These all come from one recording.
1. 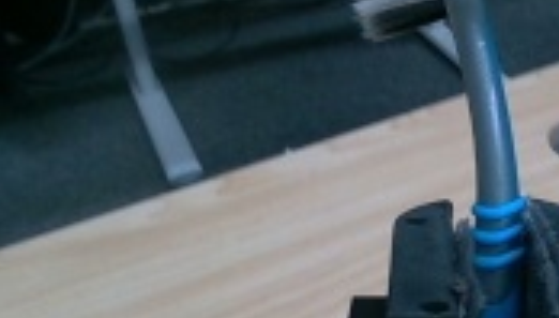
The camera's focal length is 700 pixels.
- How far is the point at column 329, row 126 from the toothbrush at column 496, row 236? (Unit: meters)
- Around 1.5 m.
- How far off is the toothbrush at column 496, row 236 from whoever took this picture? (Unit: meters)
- Close to 0.1 m.
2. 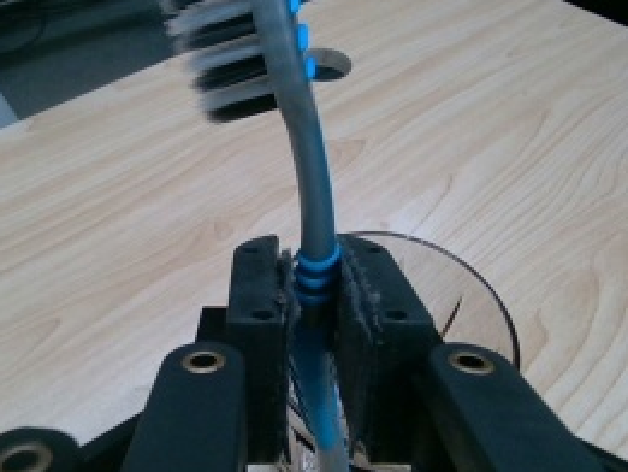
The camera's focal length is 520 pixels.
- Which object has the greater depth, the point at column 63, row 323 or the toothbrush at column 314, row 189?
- The point at column 63, row 323.
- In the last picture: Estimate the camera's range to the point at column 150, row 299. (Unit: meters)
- Its depth is about 0.3 m.
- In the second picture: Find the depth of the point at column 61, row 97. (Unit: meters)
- 1.4 m or so.
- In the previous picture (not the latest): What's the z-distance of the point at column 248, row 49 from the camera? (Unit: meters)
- Somewhere near 1.9 m.
